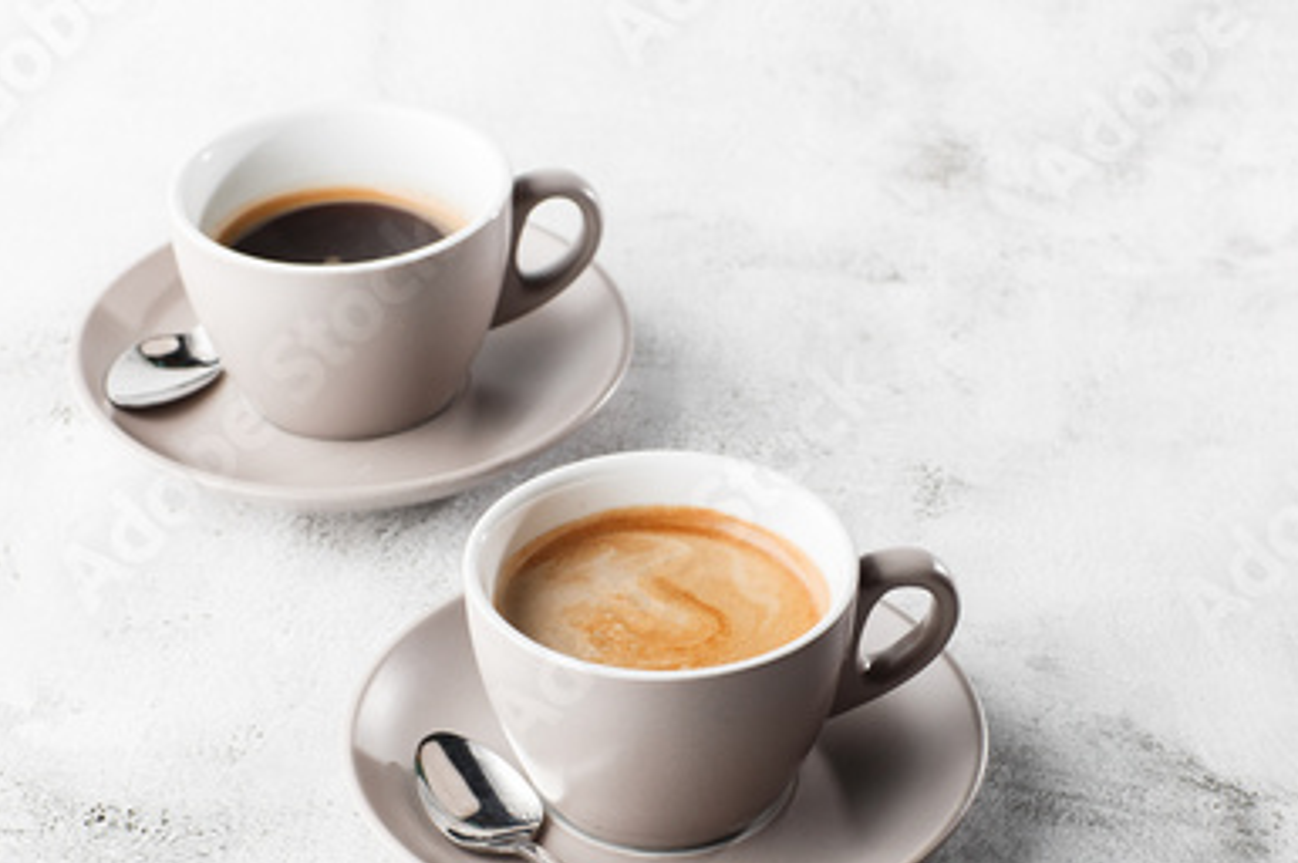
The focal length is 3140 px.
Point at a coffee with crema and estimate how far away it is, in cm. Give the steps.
Position in the image: (662, 588)
Opposite edges: (497, 588), (824, 591)
Apparent span = √((824 − 497)² + (591 − 588)²) = 327 px
True span ≈ 7.6 cm
Depth = focal length × true span / apparent span = 3140 × 7.6 / 327 = 73.0 cm
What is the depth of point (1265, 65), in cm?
108.2
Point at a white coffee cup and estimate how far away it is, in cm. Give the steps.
Position in the image: (699, 712)
Opposite edges: (493, 706), (955, 594)
Apparent span = √((955 − 493)² + (706 − 594)²) = 475 px
True span ≈ 10.4 cm
Depth = focal length × true span / apparent span = 3140 × 10.4 / 475 = 68.7 cm
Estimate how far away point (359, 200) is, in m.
0.884
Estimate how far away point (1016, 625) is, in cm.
80.4
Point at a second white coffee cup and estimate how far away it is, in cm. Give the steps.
Position in the image: (365, 305)
Opposite edges: (190, 294), (601, 224)
Apparent span = √((601 − 190)² + (294 − 224)²) = 417 px
True span ≈ 11.1 cm
Depth = focal length × true span / apparent span = 3140 × 11.1 / 417 = 83.6 cm
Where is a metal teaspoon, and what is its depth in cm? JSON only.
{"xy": [514, 827], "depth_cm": 69.8}
